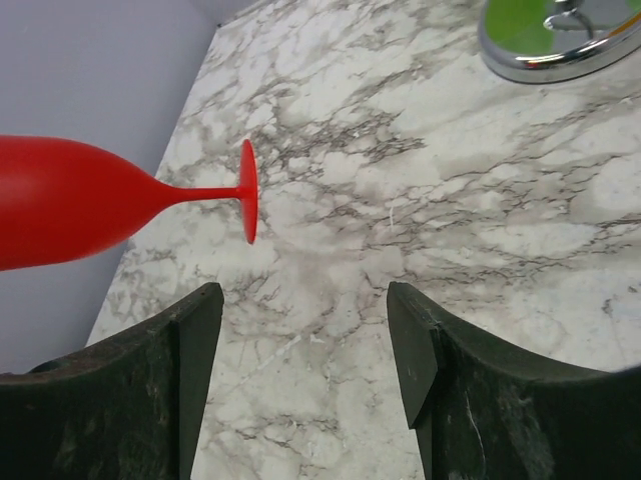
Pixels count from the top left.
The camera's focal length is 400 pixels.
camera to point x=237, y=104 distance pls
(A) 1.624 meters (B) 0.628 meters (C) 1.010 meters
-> (B)
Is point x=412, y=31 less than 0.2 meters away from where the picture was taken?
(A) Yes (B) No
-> (B)
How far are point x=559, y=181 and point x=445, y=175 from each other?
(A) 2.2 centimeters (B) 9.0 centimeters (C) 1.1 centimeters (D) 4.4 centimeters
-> (B)
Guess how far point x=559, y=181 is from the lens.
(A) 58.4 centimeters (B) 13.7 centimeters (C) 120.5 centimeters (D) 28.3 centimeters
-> (D)
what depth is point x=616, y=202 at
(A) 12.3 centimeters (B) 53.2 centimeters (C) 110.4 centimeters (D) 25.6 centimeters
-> (D)
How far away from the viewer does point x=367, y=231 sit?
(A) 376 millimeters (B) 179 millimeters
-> (A)
